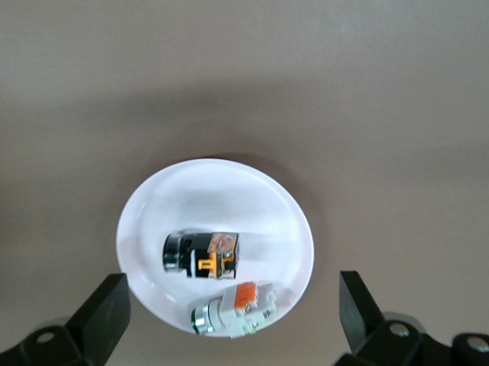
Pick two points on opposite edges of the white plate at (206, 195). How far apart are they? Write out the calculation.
Real span: about 18.3 cm
Opposite edges: (118, 254), (311, 233)
Span in pixels = sqrt((311 - 118)^2 + (254 - 233)^2) = 194 px
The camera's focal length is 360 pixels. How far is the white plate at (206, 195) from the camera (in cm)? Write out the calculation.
Depth = focal length * real span / span in pixels = 360 * 18.3 / 194 = 34.0 cm
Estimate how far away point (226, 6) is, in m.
0.294
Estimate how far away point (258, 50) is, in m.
0.301
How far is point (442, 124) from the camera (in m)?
0.306
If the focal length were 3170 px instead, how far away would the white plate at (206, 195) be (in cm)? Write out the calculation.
Depth = focal length * real span / span in pixels = 3170 * 18.3 / 194 = 299.0 cm
